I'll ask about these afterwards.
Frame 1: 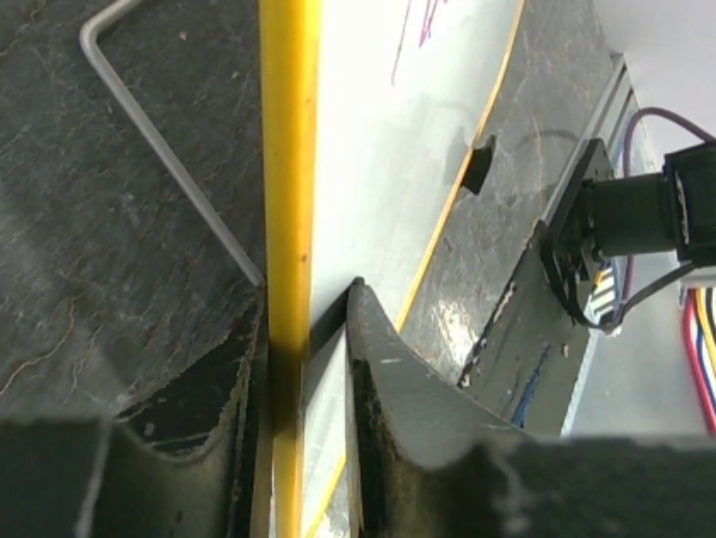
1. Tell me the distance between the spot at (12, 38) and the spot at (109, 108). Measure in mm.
About 34 mm, straight-line.
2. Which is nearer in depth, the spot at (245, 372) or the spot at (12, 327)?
The spot at (245, 372) is closest.
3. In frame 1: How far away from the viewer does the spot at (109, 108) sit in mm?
199 mm or so.
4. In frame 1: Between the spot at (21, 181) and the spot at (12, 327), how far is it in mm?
Around 39 mm, point to point.
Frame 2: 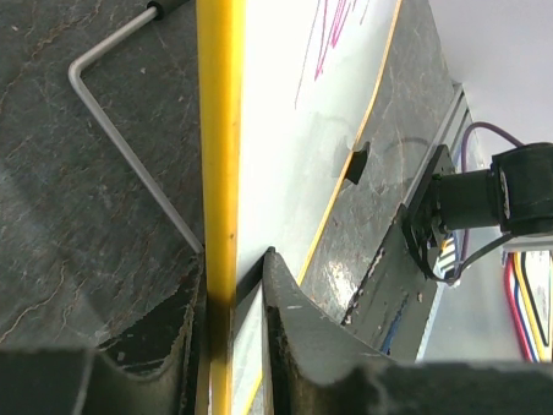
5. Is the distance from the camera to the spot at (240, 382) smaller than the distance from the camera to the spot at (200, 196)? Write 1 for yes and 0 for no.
1
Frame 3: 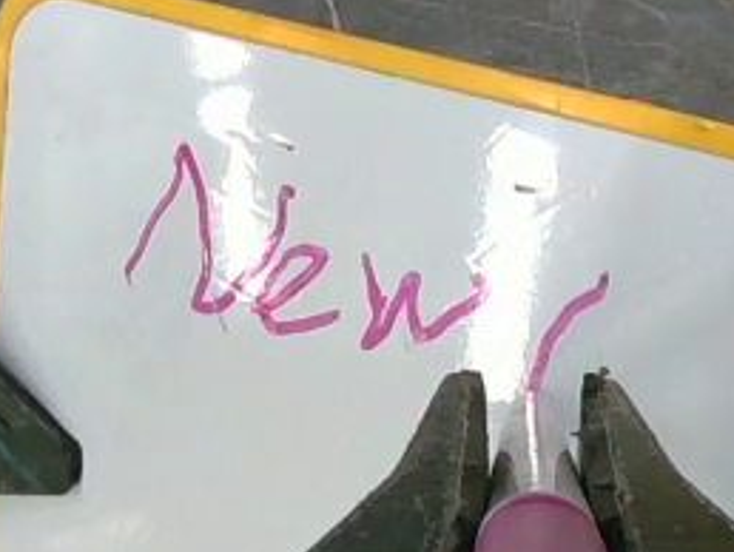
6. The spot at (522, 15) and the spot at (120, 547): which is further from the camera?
The spot at (522, 15) is further away.
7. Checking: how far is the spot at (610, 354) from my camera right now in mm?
Its depth is about 205 mm.
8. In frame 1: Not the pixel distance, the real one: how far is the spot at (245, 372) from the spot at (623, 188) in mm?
That's roughly 486 mm.
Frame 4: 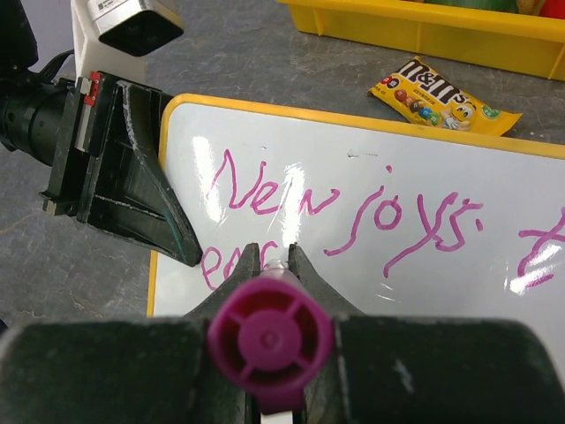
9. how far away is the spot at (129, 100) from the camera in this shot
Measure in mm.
212 mm.
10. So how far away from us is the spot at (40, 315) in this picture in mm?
368 mm from the camera.
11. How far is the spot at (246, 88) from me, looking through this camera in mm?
Around 435 mm.
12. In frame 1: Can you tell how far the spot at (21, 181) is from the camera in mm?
Maybe 174 mm.
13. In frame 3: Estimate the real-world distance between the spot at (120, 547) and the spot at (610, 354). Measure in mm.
About 133 mm.
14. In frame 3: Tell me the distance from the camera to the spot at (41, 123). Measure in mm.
Depth: 260 mm.
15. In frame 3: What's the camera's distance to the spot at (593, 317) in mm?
Maybe 206 mm.
